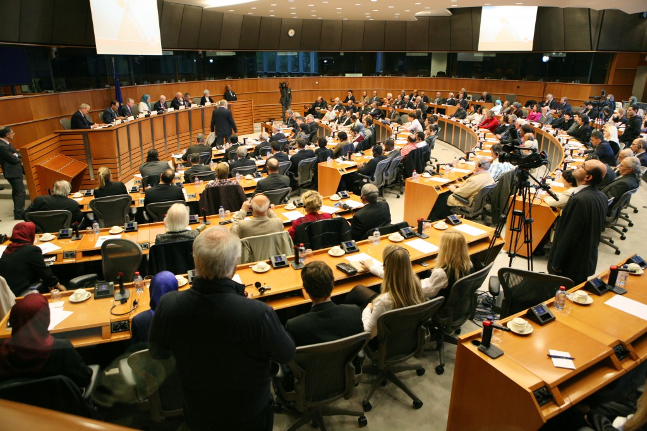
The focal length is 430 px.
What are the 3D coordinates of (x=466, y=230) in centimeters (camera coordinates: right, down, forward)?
(162, 17, 485)

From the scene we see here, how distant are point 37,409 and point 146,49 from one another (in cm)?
1285

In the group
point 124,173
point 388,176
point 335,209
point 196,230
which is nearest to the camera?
point 196,230

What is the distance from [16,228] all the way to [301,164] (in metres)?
5.21

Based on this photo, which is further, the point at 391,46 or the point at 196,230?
the point at 391,46

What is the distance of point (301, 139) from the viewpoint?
29.7 feet

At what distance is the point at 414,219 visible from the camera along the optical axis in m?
7.27

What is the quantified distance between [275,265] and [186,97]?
39.2ft

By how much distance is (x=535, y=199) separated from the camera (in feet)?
19.5

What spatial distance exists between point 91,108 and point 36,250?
9.03 m

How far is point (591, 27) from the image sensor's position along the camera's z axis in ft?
51.4

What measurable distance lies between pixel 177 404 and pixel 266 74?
19.0 m

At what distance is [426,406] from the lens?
340 cm

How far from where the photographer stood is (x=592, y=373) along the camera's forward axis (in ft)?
8.91

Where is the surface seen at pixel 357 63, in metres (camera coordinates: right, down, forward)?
(1.71, -7.71, 21.66)

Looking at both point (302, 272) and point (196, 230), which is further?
point (196, 230)

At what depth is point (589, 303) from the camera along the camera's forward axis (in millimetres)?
3371

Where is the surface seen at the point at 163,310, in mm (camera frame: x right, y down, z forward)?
(-727, 432, 1949)

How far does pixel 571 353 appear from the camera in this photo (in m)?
2.75

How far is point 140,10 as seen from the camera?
1114 centimetres

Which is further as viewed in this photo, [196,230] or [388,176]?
[388,176]

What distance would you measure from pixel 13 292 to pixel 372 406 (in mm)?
3261

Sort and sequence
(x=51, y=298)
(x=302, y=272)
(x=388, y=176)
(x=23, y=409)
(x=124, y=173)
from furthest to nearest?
(x=124, y=173) > (x=388, y=176) > (x=51, y=298) > (x=302, y=272) > (x=23, y=409)
